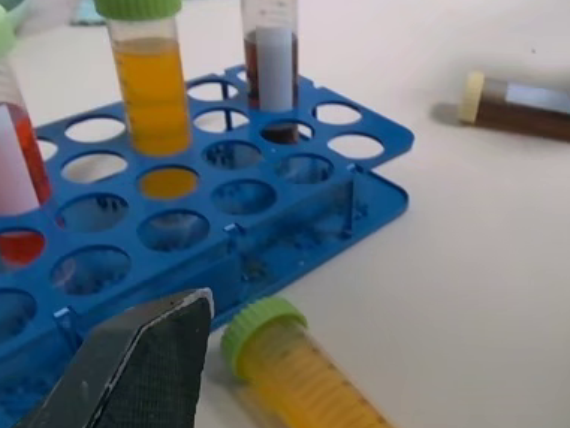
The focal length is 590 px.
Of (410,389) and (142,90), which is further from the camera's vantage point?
(142,90)

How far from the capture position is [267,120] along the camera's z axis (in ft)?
1.02

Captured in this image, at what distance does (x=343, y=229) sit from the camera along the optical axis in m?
0.29

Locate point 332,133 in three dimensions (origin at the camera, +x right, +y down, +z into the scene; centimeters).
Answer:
(2.4, -4.0, 29.9)

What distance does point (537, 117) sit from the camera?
1.237 ft

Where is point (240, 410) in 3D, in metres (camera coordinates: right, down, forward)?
(-0.017, 0.073, 0.217)

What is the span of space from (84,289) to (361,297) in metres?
0.12

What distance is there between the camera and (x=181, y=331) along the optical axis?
87 millimetres

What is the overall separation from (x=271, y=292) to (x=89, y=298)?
0.281 feet

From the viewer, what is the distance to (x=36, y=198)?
0.25 m

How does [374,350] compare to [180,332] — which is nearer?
[180,332]

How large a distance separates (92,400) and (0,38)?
18.7 centimetres

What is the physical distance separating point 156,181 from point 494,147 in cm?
21.8

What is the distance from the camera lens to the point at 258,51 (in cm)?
30.3

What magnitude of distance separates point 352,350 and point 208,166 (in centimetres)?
10.5

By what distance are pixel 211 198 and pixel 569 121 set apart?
0.25 metres

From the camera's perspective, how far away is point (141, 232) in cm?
24.0

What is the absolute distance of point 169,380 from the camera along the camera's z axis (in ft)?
0.27

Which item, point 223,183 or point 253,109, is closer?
point 223,183

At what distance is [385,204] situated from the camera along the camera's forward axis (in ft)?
1.05

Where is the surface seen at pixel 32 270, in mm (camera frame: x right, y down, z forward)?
(-90, 20, 220)

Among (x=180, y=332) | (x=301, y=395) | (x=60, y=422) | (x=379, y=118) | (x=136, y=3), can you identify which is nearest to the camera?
(x=60, y=422)

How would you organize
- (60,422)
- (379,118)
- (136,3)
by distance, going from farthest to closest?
(379,118) → (136,3) → (60,422)
